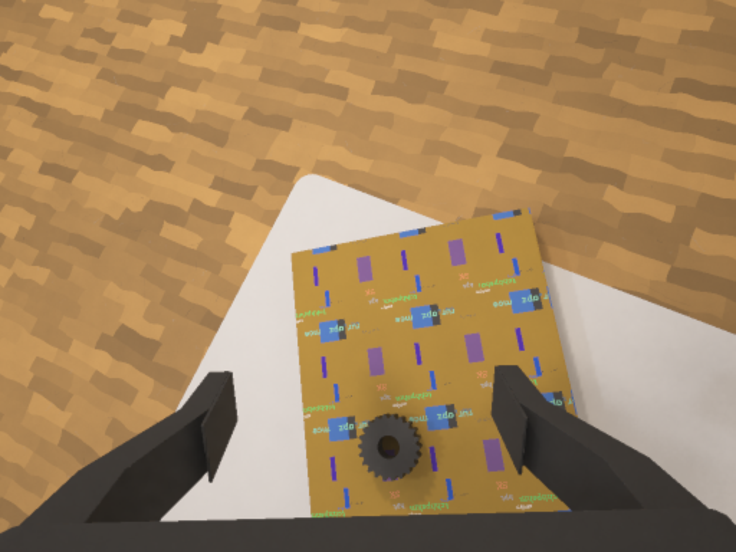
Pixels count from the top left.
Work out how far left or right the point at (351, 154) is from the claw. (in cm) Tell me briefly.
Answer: Should be 0.8 cm left.
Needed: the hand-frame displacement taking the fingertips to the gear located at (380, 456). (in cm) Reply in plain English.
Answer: To get to the gear located at (380, 456): 1.0 cm right, 8.3 cm down and 6.3 cm forward.
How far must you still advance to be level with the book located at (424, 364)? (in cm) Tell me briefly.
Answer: 9.9 cm along the approach axis.
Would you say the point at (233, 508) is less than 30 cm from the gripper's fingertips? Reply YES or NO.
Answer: YES.
